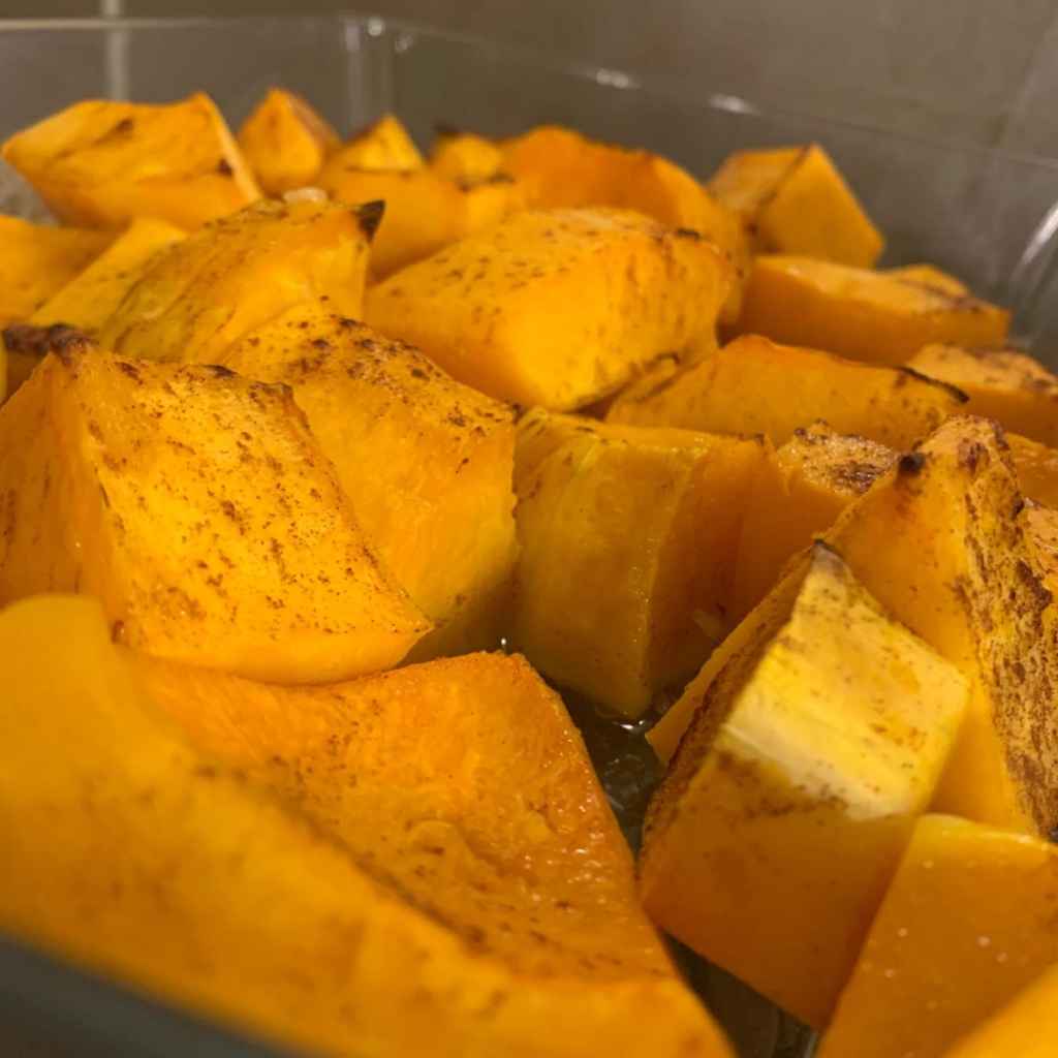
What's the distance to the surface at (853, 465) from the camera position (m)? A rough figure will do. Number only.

0.18

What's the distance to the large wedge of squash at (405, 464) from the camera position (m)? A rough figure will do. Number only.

0.18

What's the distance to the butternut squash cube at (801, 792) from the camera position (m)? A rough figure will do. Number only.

0.14

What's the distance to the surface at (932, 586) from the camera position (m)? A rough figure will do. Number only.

0.16

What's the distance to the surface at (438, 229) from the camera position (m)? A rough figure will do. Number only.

0.24

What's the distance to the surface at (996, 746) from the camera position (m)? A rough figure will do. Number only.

0.15

